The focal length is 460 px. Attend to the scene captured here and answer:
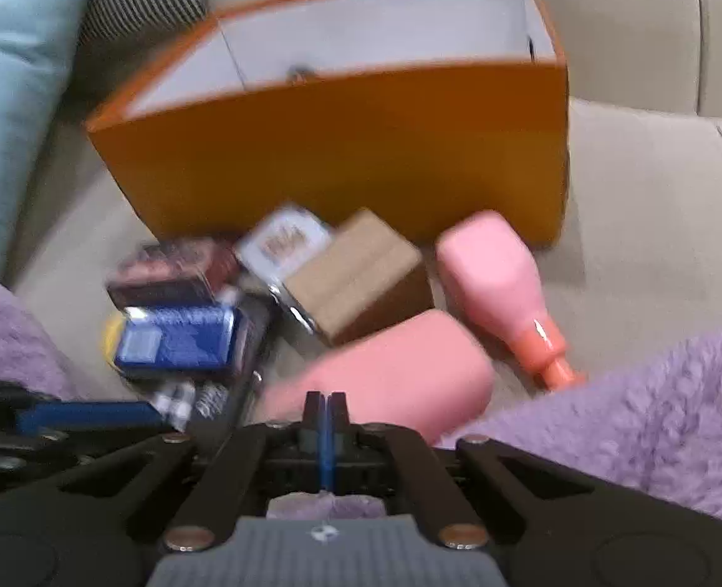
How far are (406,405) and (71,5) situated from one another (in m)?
0.521

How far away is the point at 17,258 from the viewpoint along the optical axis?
429 mm

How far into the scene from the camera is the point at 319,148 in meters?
0.238

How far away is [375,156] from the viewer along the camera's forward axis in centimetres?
23.5

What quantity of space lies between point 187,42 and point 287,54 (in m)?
0.098

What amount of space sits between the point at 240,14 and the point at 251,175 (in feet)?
0.770

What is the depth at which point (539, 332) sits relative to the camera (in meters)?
0.216

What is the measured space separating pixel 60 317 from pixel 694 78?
0.626 meters

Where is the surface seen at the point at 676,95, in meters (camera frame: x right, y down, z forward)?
(0.312, -0.192, 0.355)

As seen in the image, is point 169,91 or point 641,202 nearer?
point 641,202

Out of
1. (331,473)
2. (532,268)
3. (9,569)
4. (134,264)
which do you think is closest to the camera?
(9,569)

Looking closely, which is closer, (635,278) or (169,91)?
(635,278)

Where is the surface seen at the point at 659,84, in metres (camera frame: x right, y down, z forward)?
(0.293, -0.201, 0.356)

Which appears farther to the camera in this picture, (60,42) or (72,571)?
(60,42)

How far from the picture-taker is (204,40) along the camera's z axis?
382 mm

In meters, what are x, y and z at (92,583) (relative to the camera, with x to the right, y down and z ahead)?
(-0.030, 0.033, 0.039)

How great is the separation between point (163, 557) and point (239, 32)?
46.2 centimetres

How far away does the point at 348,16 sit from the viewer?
364 millimetres

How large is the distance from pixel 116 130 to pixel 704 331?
1.217 feet

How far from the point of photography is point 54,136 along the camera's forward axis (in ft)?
1.724

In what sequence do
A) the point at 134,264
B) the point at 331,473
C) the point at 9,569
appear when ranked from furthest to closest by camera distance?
the point at 134,264, the point at 331,473, the point at 9,569

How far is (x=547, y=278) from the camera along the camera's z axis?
0.852 feet

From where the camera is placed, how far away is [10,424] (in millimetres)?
152
